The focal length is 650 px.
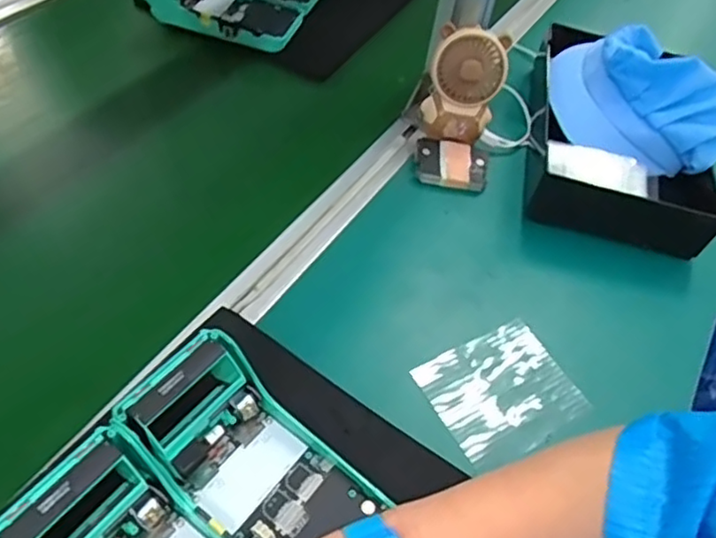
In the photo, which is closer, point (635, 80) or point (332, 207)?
point (332, 207)

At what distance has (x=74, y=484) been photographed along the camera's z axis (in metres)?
0.325

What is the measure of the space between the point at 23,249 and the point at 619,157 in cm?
62.7

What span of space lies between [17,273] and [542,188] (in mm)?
555

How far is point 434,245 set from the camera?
553 mm

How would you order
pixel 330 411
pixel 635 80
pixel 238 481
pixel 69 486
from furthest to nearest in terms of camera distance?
1. pixel 635 80
2. pixel 330 411
3. pixel 238 481
4. pixel 69 486

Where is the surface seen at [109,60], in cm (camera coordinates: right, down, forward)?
(-27.7, -23.3, 71.8)

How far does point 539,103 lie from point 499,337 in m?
0.279

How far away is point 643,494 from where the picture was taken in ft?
1.077

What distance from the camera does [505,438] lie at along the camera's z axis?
45.2cm

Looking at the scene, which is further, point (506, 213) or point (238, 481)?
point (506, 213)

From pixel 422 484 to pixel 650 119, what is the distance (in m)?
0.409

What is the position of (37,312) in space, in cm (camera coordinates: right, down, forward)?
(-34.9, 4.7, 71.6)

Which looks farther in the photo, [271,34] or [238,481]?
[271,34]

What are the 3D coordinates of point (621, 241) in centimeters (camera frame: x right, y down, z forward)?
(23.2, -2.5, 56.1)

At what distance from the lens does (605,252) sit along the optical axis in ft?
1.862

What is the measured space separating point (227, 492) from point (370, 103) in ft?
1.464

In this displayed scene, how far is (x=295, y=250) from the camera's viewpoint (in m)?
0.532

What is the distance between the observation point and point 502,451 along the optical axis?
1.466 feet

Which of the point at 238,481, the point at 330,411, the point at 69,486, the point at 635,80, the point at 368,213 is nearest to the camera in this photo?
the point at 69,486

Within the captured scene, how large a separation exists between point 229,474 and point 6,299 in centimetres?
44.1

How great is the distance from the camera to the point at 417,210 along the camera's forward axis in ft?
1.866

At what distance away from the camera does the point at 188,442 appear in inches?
14.40
